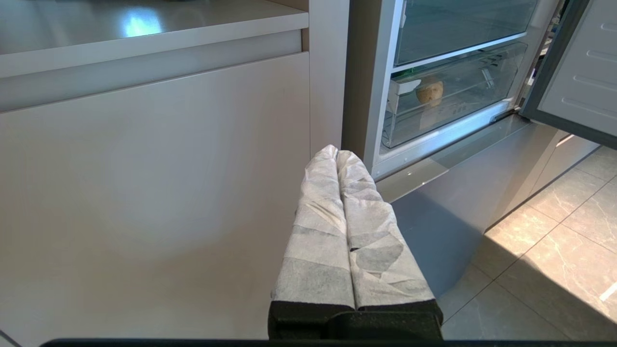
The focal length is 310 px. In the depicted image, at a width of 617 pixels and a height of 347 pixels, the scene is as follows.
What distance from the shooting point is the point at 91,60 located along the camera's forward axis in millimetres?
306

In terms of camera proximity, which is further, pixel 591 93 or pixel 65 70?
pixel 591 93

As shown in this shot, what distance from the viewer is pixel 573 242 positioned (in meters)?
1.527

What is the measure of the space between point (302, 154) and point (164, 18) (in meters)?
0.274

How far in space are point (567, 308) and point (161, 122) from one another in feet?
5.344

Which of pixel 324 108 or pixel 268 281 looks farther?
pixel 268 281

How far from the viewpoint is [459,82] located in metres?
0.699

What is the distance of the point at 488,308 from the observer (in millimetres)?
1274

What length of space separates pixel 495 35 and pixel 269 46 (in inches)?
21.96

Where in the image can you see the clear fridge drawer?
[458, 106]

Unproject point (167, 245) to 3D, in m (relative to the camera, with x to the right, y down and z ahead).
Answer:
(-0.210, 0.101, 0.472)

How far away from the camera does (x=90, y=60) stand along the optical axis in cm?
30.6

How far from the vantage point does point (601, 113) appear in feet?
2.308

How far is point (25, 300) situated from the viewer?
395mm

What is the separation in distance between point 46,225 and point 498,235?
175.1 cm

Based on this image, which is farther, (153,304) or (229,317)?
(229,317)

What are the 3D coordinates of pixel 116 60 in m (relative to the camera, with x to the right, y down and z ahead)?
(-0.198, -0.121, 0.326)

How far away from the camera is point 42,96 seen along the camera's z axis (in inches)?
12.11
